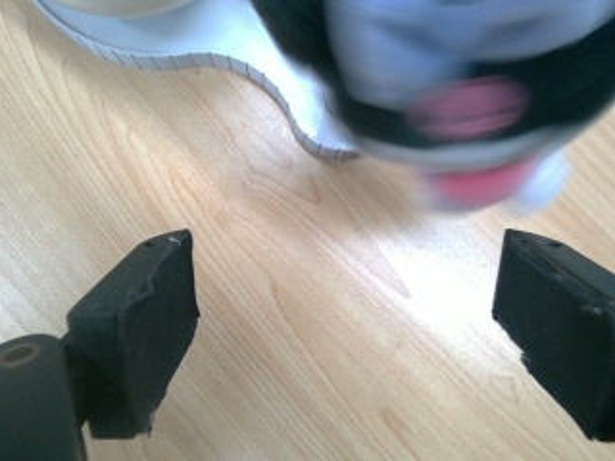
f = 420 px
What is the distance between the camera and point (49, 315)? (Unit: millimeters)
About 223 millimeters
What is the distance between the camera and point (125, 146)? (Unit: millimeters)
About 231 millimeters
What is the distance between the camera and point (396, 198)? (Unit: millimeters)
About 235 millimeters
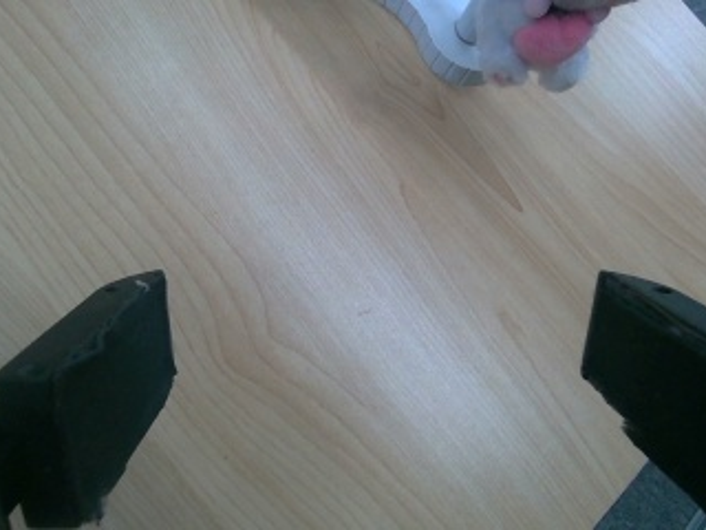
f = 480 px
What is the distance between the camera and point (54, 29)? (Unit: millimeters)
About 250 millimeters
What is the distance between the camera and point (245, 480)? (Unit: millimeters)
About 228 millimeters
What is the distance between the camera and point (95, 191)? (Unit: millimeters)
About 238 millimeters
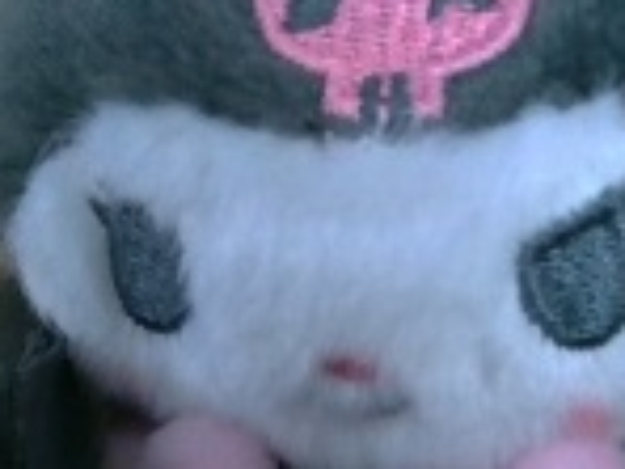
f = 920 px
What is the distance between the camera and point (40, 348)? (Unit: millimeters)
About 77 millimeters
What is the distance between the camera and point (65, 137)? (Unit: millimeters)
About 68 millimeters
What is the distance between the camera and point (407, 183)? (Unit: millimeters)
About 65 millimeters
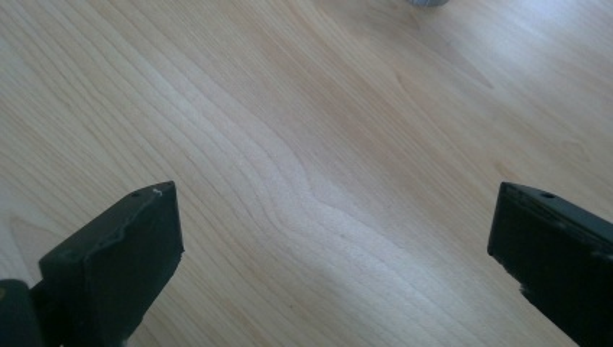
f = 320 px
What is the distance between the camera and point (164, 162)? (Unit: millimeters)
About 183 millimeters
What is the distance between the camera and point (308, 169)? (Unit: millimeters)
About 193 millimeters
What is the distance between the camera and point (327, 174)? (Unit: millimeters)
About 194 millimeters
